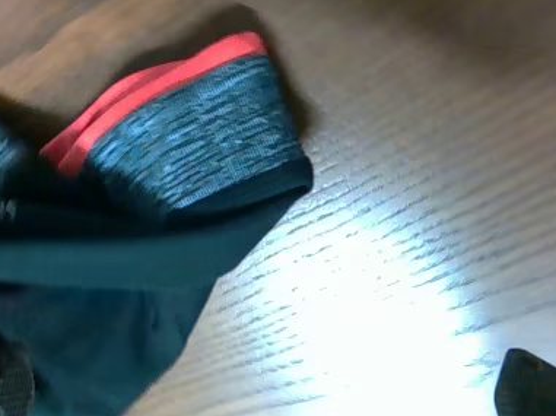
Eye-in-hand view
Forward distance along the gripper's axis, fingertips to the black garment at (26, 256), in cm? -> Estimated 6.9 centimeters.
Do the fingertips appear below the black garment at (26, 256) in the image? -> Yes.
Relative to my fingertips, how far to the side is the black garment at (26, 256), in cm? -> It's 8.2 centimeters to the left.
